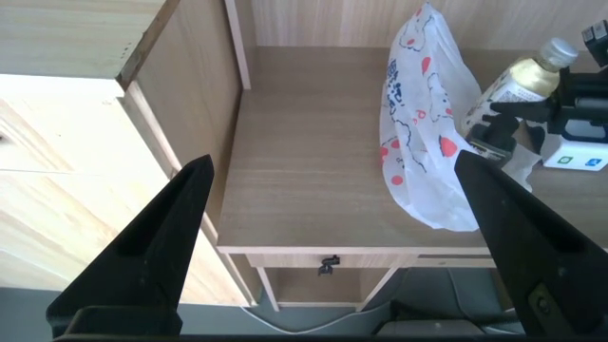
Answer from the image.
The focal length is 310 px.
1. Can you tell how far the white translucent plastic shopping bag at (417, 142) is from the camera, in inches?
18.4
2. How much is the distance from the white translucent plastic shopping bag at (417, 142) to the spot at pixel (588, 162), in inches?
12.3
3. In this image, which is closer: the spot at pixel (270, 100) or the spot at pixel (127, 166)?
spot at pixel (127, 166)
4. the depth at the spot at pixel (430, 93), in inches?
17.3
5. Which sits in front relative to the camera, the spot at pixel (448, 37) or the spot at pixel (86, 51)?
spot at pixel (86, 51)
6. From where this photo was taken, how far away is the spot at pixel (588, 162), in inches?
20.7
7. If I'm looking through this camera, how far away is the spot at pixel (116, 155), in inches?
14.0
